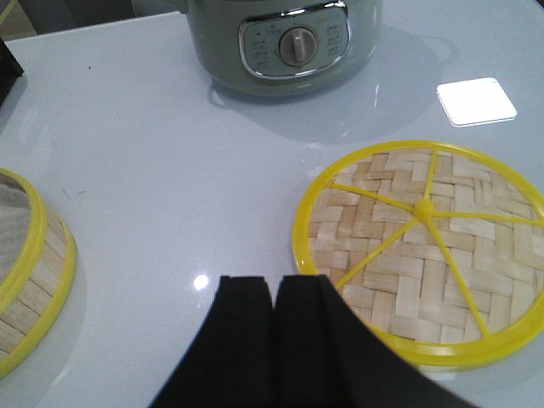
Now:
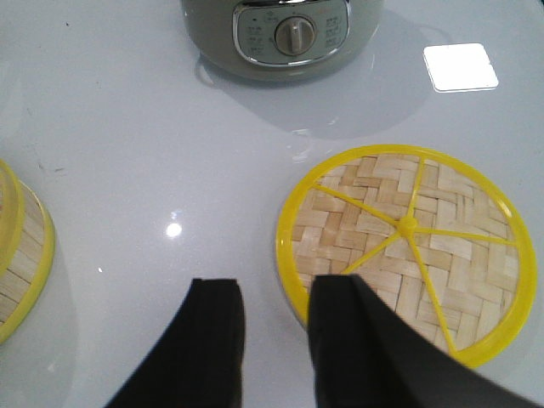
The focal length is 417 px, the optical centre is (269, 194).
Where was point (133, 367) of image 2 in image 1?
[153, 373]
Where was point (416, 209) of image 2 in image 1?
[432, 195]
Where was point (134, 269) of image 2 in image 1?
[153, 278]
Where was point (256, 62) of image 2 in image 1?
[263, 76]
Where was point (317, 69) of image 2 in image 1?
[323, 79]
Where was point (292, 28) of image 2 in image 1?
[295, 38]
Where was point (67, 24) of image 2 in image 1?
[90, 67]
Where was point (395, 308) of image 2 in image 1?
[420, 293]
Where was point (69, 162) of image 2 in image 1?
[90, 185]
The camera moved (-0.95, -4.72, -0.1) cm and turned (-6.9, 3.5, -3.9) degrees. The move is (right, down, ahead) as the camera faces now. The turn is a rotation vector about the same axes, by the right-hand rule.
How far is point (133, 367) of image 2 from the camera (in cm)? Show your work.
Match in image 1: (153, 373)
Lens distortion: small
Without the rotation = (153, 373) rotated by (6.9, -3.5, 3.9) degrees = (121, 310)
Disparity in y = 310 - 367 = -57 px
Pixels from centre = 310 - 194 = 116 px
Depth = (focal length × move down - pixels from centre × move ahead) / disparity = (417 × (-4.72) - 116 × (-0.1)) / (-57) = (-1968.24 - (-11.6)) / (-57) = -1956.64 / (-57) = 34.3 cm
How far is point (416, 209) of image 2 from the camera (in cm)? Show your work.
Match in image 1: (432, 195)
Lens distortion: small
Without the rotation = (432, 195) rotated by (6.9, -3.5, 3.9) degrees = (405, 155)
Disparity in y = 155 - 209 = -54 px
Pixels from centre = 155 - 194 = -39 px
Depth = (focal length × move down - pixels from centre × move ahead) / disparity = (417 × (-4.72) - (-39) × (-0.1)) / (-54) = (-1968.24 - 3.9) / (-54) = -1972.14 / (-54) = 36.5 cm
